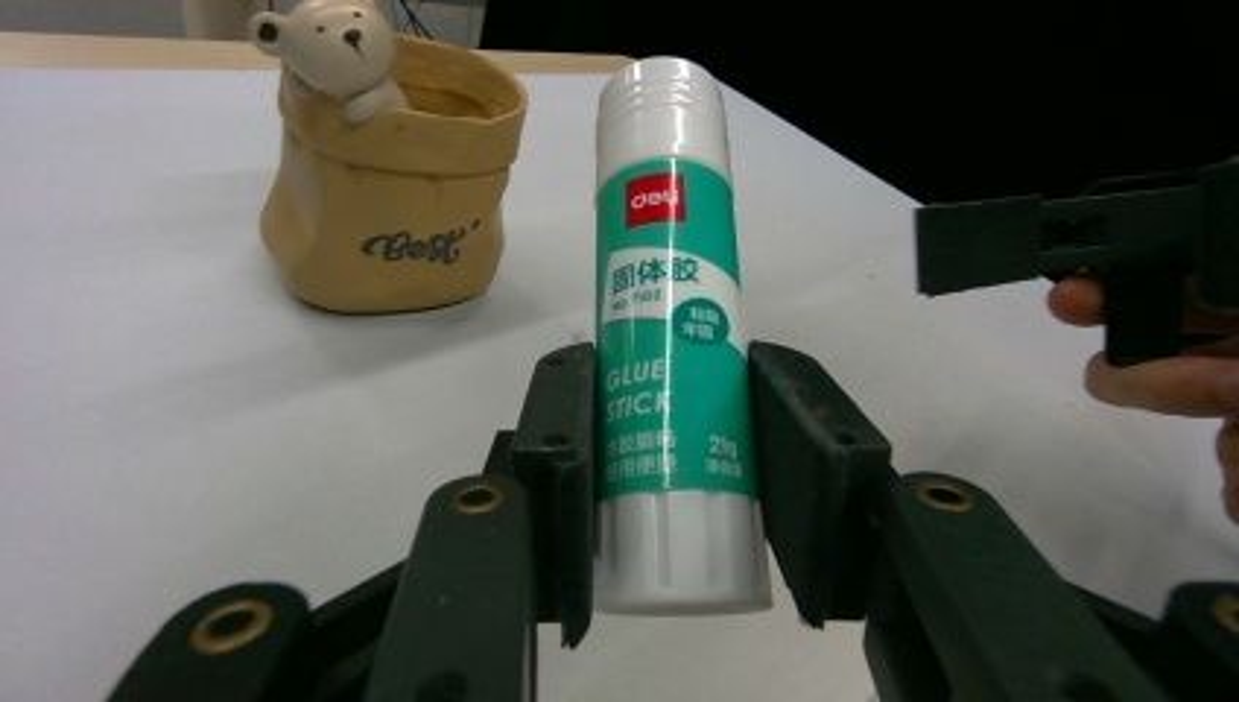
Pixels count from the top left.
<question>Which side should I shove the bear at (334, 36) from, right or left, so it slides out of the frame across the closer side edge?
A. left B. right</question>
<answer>B</answer>
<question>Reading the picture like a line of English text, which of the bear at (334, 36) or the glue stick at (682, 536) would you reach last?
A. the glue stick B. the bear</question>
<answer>A</answer>
